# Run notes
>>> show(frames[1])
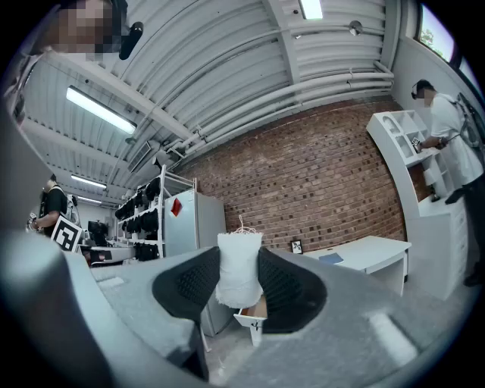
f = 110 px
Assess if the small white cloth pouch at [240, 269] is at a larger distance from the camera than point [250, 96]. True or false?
False

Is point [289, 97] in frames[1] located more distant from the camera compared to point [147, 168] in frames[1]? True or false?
False

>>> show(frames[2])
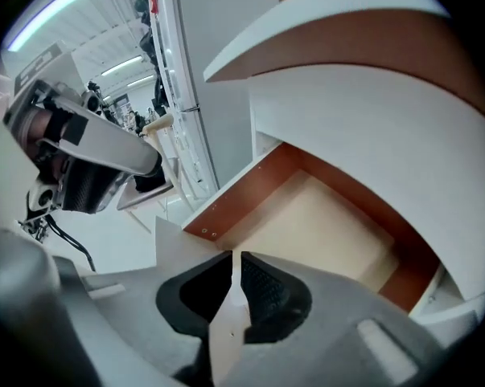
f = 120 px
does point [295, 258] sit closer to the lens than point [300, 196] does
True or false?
True

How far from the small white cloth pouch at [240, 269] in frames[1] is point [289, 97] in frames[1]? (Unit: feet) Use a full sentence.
Point [289, 97] in frames[1] and the small white cloth pouch at [240, 269] in frames[1] are 6.1 ft apart.

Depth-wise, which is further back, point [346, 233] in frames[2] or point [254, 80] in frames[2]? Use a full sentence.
Of point [346, 233] in frames[2] and point [254, 80] in frames[2], the one farther from the camera is point [346, 233] in frames[2].

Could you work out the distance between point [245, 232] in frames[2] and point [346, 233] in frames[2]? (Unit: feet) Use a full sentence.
The distance from point [245, 232] in frames[2] to point [346, 233] in frames[2] is 0.6 ft.

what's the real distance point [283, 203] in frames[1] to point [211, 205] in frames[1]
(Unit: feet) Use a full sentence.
The distance of point [283, 203] in frames[1] from point [211, 205] in frames[1] is about 2.7 ft.

